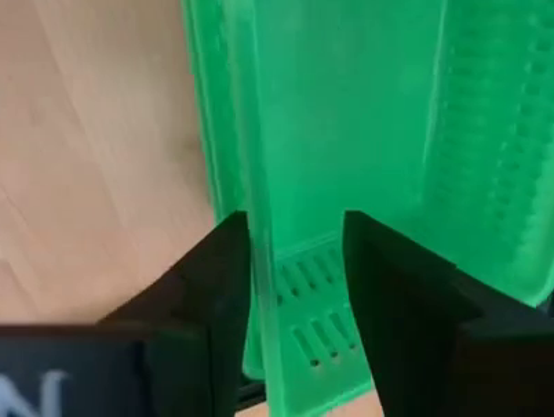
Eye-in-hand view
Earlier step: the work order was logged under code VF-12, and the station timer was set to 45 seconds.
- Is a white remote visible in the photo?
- No, none is visible.
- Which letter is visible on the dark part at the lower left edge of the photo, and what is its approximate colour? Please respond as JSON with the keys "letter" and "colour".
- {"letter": "N", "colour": "white"}
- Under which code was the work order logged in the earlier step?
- Code VF-12
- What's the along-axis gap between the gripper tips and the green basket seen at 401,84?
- 10.8 centimeters
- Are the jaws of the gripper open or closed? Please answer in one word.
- Open
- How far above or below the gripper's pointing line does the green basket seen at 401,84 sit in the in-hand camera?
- up: 2.1 centimeters
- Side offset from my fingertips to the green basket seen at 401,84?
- right: 5.8 centimeters
